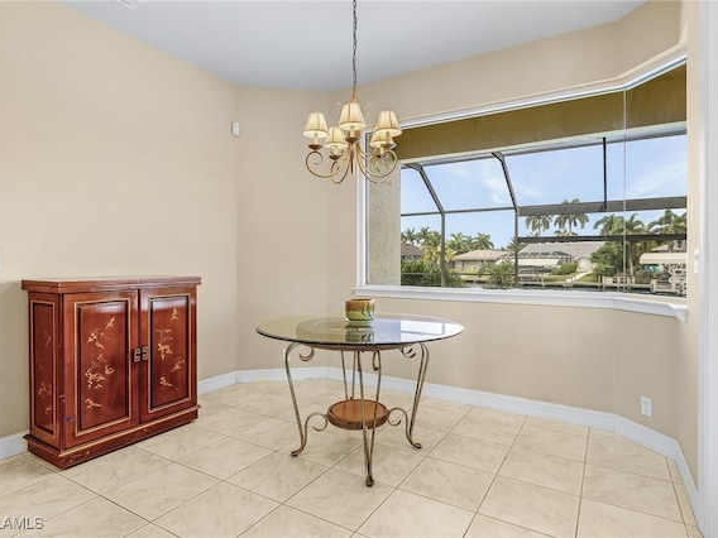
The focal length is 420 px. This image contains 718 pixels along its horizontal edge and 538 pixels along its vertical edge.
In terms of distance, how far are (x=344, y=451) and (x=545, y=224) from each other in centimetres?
227

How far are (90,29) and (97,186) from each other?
1.07m

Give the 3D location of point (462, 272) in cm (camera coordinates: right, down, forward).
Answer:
(91, 3, 368)

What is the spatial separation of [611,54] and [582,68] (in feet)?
0.61

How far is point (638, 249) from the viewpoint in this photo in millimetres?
2750

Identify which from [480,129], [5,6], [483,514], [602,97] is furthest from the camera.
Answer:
[480,129]

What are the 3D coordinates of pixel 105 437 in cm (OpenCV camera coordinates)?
(-153, 102, 252)

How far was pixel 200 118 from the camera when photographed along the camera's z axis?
12.1 feet

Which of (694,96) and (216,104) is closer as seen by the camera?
(694,96)

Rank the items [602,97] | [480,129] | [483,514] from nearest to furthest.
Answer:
[483,514], [602,97], [480,129]

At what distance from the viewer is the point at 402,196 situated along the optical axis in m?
4.02

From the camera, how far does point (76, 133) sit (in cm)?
283

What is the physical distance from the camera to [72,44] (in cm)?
280

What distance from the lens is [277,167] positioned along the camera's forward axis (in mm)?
4073

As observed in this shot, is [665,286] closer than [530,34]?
Yes

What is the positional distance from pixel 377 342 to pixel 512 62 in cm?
258

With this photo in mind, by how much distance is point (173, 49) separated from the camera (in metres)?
3.33

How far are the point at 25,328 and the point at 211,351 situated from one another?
57.5 inches

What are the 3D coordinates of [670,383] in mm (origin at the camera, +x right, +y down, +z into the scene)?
(1833, 673, 2439)

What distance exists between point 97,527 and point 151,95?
9.62 feet

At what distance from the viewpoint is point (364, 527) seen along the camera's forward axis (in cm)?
183

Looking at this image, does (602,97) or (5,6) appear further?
(602,97)

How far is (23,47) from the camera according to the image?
2548mm
